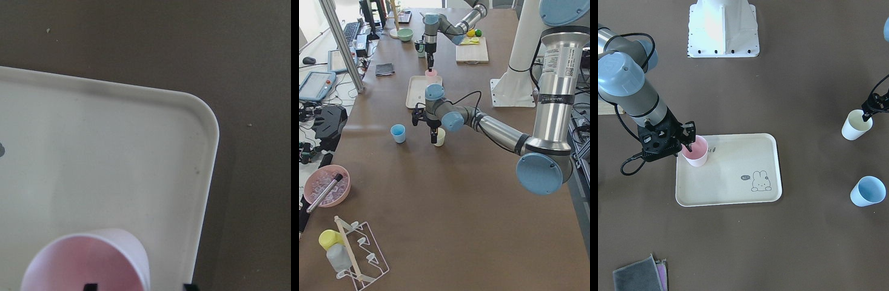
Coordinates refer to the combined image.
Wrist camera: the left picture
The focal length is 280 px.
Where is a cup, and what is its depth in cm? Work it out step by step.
Location: (85, 266)
Opposite edges: (33, 260), (147, 260)
Size in pixels = 147 - 33 = 114 px
Real size: about 8.9 cm
Depth = focal length * real size / size in pixels = 280 * 8.9 / 114 = 21.9 cm
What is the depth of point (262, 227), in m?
0.214
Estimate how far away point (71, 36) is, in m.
0.271
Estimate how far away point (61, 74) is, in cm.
26.9
